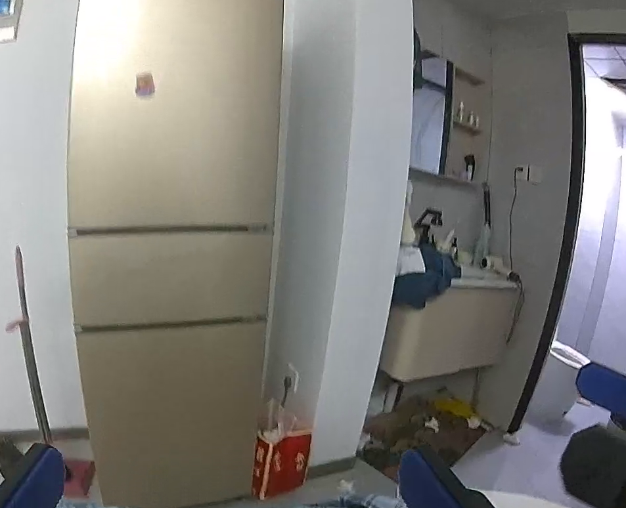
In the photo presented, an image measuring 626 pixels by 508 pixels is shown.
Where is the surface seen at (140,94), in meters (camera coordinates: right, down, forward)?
(-0.386, -0.399, 0.852)

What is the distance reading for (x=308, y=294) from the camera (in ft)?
4.835

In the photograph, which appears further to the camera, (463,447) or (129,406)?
(463,447)

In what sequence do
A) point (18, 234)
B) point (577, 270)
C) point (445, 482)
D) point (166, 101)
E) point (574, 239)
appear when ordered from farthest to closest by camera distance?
point (577, 270) → point (574, 239) → point (18, 234) → point (166, 101) → point (445, 482)

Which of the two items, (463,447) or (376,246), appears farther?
(463,447)

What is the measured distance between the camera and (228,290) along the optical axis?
1.053 m

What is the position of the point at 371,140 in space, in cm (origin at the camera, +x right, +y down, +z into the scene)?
(19.6, -36.8, 126.0)

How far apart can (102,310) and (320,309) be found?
73.7cm

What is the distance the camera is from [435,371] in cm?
161.7

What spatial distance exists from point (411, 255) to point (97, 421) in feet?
3.883

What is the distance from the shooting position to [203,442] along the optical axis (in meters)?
1.114

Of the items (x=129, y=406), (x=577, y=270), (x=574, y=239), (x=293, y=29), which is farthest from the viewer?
(x=577, y=270)

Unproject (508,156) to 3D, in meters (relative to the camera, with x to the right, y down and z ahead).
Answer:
(1.096, -0.573, 2.016)

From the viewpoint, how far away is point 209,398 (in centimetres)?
108.7

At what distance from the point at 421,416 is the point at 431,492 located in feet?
7.167

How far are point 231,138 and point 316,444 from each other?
1.140 meters

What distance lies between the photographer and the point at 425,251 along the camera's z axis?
59.50 inches

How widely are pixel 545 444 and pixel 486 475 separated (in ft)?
2.018

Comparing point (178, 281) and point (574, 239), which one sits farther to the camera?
point (574, 239)

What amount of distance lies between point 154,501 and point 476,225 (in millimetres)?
2062

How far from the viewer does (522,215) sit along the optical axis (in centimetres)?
194.9

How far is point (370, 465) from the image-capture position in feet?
5.155

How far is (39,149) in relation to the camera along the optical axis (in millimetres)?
1166
